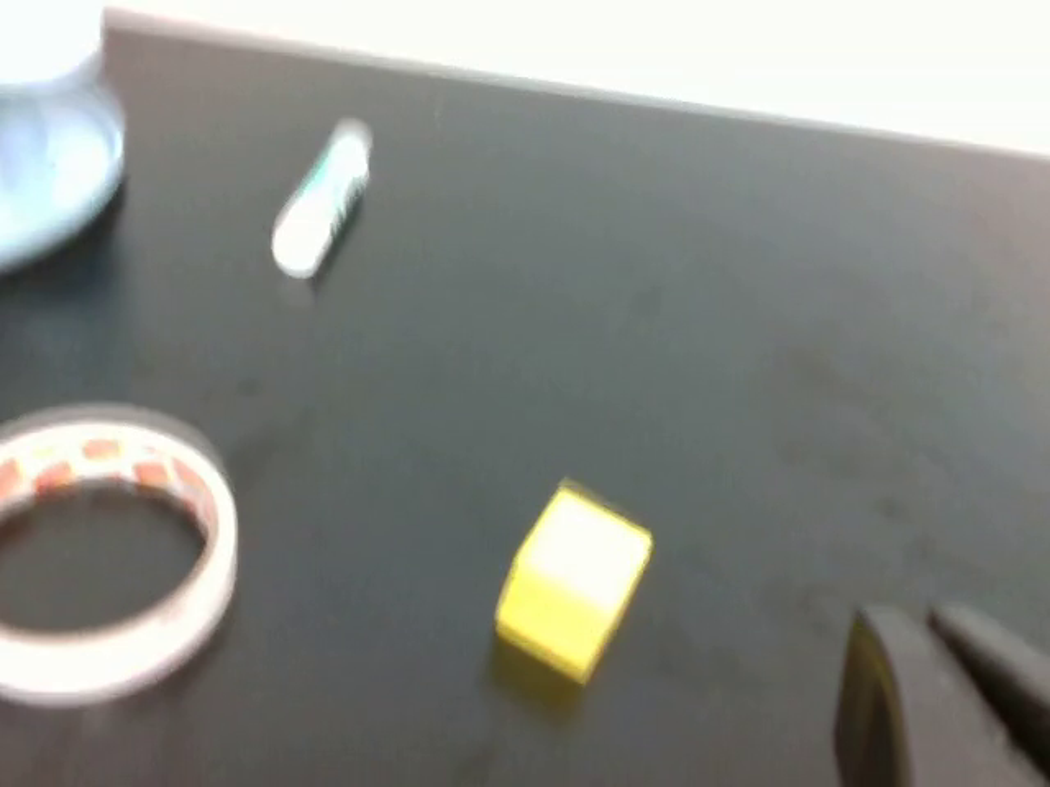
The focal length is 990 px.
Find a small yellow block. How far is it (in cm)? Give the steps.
Location: (581, 561)
Opposite edges: (531, 654), (610, 510)
Apparent size = sqrt((610 - 531)**2 + (654 - 510)**2) = 164 px
True size ~ 5.9 cm
Depth = focal length * true size / apparent size = 990 * 5.9 / 164 = 35.6 cm
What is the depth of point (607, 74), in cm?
66.4
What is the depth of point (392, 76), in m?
0.627
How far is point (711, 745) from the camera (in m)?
0.344
